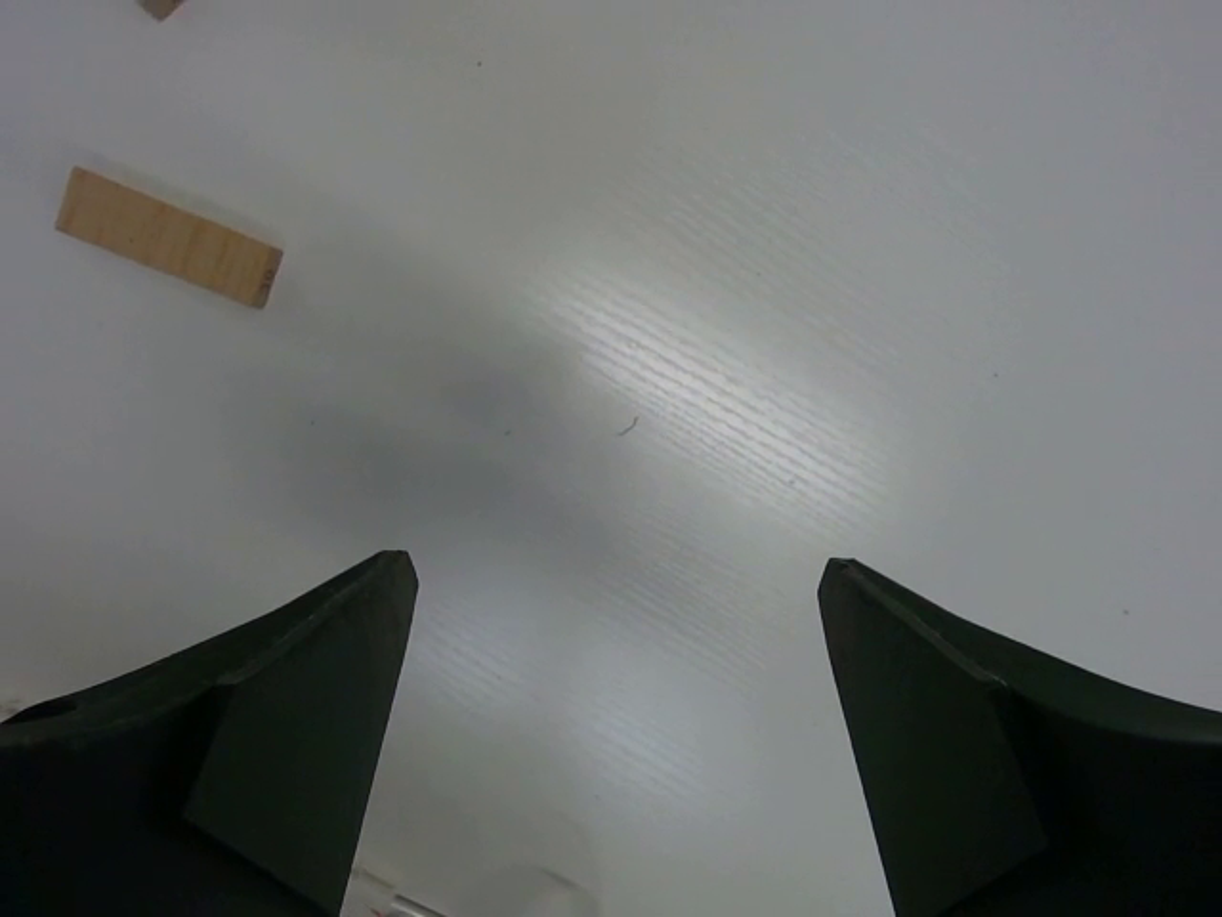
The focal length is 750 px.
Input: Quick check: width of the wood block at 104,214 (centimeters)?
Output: 2.4
